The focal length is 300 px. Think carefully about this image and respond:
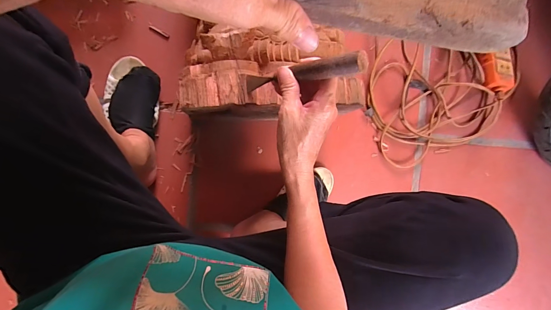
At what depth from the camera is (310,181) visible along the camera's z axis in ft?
1.157

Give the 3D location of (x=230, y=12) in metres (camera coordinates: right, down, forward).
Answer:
(-0.023, -0.074, 0.156)

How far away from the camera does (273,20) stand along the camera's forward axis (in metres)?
0.176

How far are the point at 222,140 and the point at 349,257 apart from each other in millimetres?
371

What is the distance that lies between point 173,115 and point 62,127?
1.193 feet

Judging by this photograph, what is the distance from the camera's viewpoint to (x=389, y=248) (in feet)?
1.124

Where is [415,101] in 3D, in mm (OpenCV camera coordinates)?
(329, -125, 706)

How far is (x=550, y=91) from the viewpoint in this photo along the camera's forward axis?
2.060 feet

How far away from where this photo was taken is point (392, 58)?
690 millimetres

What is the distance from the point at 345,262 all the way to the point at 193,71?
339 millimetres

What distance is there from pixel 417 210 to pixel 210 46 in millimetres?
358

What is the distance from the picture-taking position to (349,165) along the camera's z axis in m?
0.690

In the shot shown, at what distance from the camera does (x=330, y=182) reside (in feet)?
2.170

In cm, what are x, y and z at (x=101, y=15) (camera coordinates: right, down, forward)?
(-33.6, -26.9, 57.8)

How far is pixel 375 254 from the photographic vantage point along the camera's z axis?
0.350 metres

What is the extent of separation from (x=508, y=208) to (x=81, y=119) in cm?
93.6

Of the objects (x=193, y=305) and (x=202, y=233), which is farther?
(x=202, y=233)

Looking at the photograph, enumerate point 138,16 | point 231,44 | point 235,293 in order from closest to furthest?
point 235,293, point 231,44, point 138,16

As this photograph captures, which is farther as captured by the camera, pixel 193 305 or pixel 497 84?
pixel 497 84

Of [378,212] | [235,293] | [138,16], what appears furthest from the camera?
[138,16]

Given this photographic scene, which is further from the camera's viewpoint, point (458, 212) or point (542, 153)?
point (542, 153)

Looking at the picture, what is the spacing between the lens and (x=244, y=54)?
43.9cm

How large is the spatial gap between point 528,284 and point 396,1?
0.929 m
